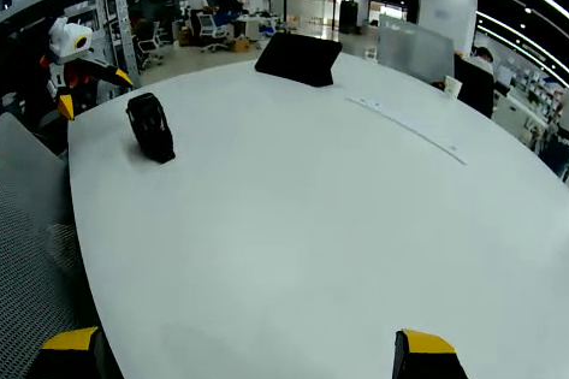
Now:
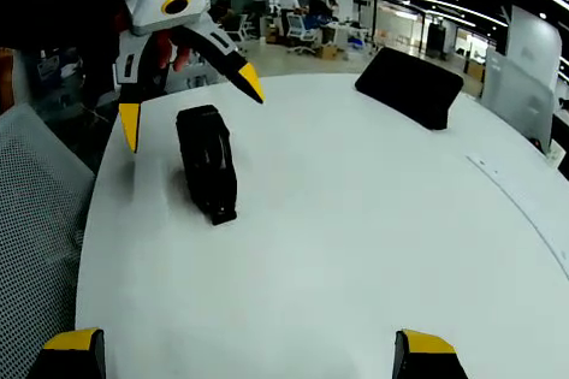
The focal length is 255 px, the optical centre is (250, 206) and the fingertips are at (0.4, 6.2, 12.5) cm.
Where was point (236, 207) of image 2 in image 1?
[174, 149]
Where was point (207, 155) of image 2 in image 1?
[152, 120]
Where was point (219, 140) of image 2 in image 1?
[158, 111]
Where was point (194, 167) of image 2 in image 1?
[144, 131]
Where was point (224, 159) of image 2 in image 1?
[162, 123]
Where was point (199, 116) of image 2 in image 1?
[144, 97]
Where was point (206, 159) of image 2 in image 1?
[151, 122]
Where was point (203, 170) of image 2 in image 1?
[151, 132]
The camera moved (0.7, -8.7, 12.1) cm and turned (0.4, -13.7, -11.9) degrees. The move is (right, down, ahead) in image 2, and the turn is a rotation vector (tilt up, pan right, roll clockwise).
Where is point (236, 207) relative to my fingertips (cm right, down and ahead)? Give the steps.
Same point in image 1: (174, 149)
Lens distortion: small
With the camera's turn undone = (174, 149) rotated by (-0.4, 13.7, 11.9) degrees = (249, 145)
Disparity in y = 145 - 207 = -62 px
Pixels from centre = 145 - 206 = -61 px
Depth = (focal length * move down - pixels from centre * move ahead) / disparity = (255 * (-8.7) - (-61) * 12.1) / (-62) = (-2218.5 - (-738.1)) / (-62) = -1480.4 / (-62) = 23.9 cm
Right of the camera = (x - centre x) * depth / focal length = (236 - 250) * 23.9 / 255 = -1.3 cm
Down from the camera = (y - centre y) * depth / focal length = (207 - 206) * 23.9 / 255 = 0.1 cm
From the fingertips = (right, down, depth) - fingertips = (-1.3, 0.1, 23.9) - (0.4, 6.2, 12.5) = (-1.7, -6.1, 11.4) cm
Between the fingers? no
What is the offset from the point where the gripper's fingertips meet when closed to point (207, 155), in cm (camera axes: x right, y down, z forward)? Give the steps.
Same point in image 1: (152, 120)
Lens distortion: too large to triangulate
Estimated depth ~ 23.1 cm
Right of the camera = (x - centre x) * depth / focal length = (207 - 250) * 23.1 / 255 = -3.9 cm
Down from the camera = (y - centre y) * depth / focal length = (155 - 206) * 23.1 / 255 = -4.6 cm
From the fingertips = (right, down, depth) - fingertips = (-3.9, -4.6, 23.1) - (0.4, 6.2, 12.5) = (-4.3, -10.8, 10.6) cm
Between the fingers? no
